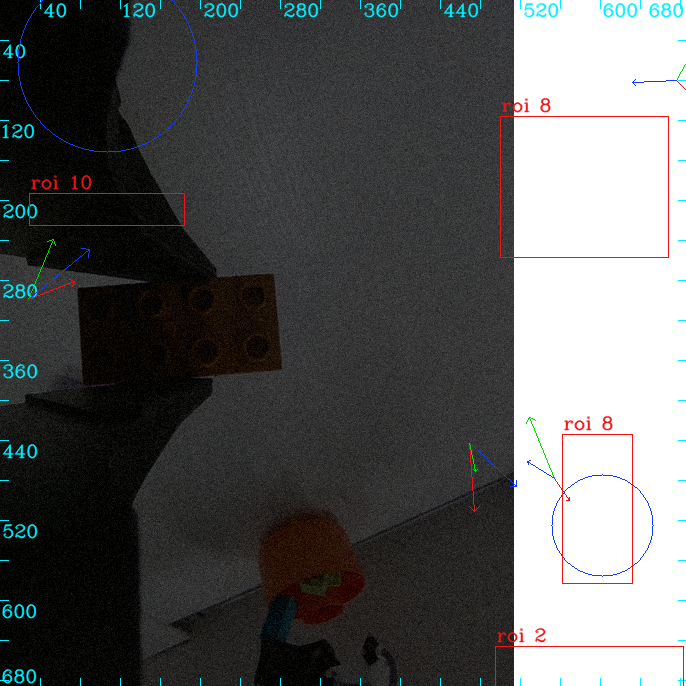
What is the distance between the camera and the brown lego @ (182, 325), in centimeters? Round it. 14 centimeters.
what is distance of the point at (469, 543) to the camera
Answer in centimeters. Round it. The camera is 73 centimeters from the point at (469, 543).
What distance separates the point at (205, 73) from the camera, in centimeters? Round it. Its depth is about 27 centimeters.
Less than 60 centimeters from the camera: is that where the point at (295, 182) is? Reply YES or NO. YES
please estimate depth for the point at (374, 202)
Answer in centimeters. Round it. 35 centimeters.
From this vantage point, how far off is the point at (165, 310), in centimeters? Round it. That's 14 centimeters.
